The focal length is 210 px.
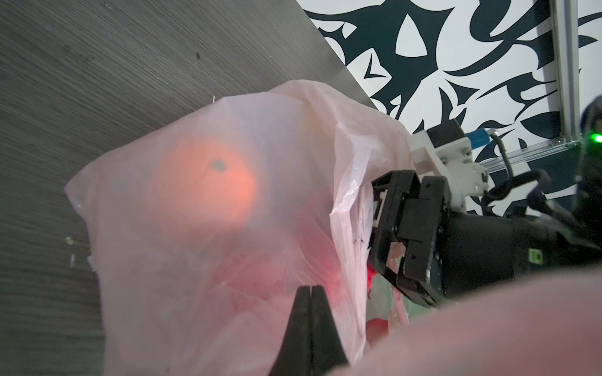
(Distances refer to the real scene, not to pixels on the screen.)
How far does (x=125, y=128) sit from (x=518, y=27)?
780mm

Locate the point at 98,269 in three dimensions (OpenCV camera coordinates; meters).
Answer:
(-0.128, 0.051, 0.128)

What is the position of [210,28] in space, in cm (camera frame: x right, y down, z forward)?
(-11.8, -17.3, 25.5)

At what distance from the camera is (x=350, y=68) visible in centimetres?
60.0

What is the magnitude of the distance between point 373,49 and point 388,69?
0.243ft

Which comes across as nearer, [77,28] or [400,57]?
[77,28]

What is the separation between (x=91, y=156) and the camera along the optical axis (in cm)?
14.2

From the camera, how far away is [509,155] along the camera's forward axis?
78.8 centimetres

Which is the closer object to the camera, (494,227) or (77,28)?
(494,227)

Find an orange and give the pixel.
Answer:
(208, 185)

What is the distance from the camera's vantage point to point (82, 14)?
16.4cm

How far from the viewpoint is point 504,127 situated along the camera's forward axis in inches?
28.09

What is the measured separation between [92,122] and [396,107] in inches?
28.28

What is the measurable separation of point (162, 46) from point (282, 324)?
267 mm

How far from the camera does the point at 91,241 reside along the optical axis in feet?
0.426

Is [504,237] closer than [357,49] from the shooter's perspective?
Yes

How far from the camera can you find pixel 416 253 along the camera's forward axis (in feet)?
0.402

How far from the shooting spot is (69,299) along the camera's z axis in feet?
0.385
